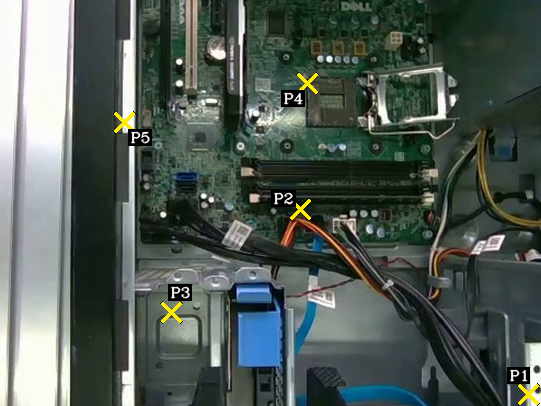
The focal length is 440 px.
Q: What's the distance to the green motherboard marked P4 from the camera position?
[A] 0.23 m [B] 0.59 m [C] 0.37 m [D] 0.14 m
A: [C]
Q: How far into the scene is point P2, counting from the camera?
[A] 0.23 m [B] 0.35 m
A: [B]
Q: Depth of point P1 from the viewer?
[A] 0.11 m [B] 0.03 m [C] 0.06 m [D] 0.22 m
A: [D]
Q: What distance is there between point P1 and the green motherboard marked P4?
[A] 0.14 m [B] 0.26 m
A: [B]
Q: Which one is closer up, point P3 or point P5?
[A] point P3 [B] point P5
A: [B]
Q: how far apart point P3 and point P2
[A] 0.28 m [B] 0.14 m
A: [B]
